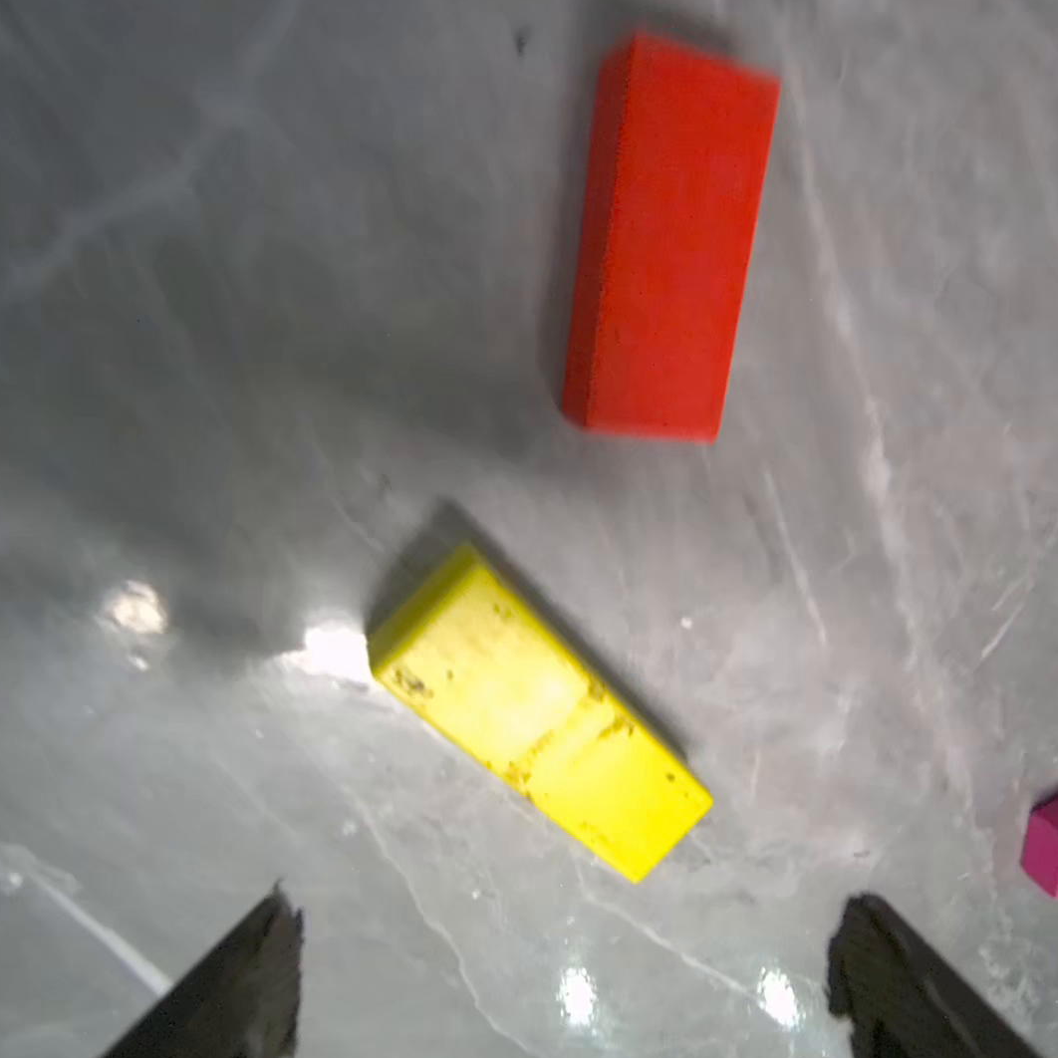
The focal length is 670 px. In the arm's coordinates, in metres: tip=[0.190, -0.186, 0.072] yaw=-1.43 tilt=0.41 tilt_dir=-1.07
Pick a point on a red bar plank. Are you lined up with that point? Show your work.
Red bar plank: pixel (684, 112)
Spot straight below the gripper: (495, 738)
Offset right in the picture ≈ 0.034 m
Offset up in the picture ≈ 0.107 m
Picture right, in the arm's axes = (cos(yaw), sin(yaw)) = (cos(-1.43), sin(-1.43)) = (0.140, -0.990)
Picture up, in the arm's axes = (-sin(yaw), cos(yaw)) = (0.990, 0.140)
Move = offset right × picture right + offset up × picture up = 0.034 × (0.140, -0.990) + 0.107 × (0.990, 0.140) = (0.111, -0.019) m
Goal = tip + move = (0.190, -0.186) + (0.111, -0.019) = (0.301, -0.205) m
Length of the move = √(0.111² + (-0.019)²) = 0.113 m
Lined up (within 0.02 m)? 0.113 ≥ 0.02, so no
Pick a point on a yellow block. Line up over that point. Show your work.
Yellow block: pixel (465, 656)
Spot straight below the gripper: (495, 738)
Offset right in the picture ≈ -0.005 m
Offset up in the picture ≈ 0.019 m
Picture right, in the arm's axes = (cos(yaw), sin(yaw)) = (cos(-1.43), sin(-1.43)) = (0.140, -0.990)
Picture up, in the arm's axes = (-sin(yaw), cos(yaw)) = (0.990, 0.140)
Move = offset right × picture right + offset up × picture up = -0.005 × (0.140, -0.990) + 0.019 × (0.990, 0.140) = (0.018, 0.008) m
Goal = tip + move = (0.190, -0.186) + (0.018, 0.008) = (0.208, -0.178) m
Length of the move = √(0.018² + 0.008²) = 0.01970 m
Lined up already (within 0.02 m)? 0.01970 < 0.02, so yes
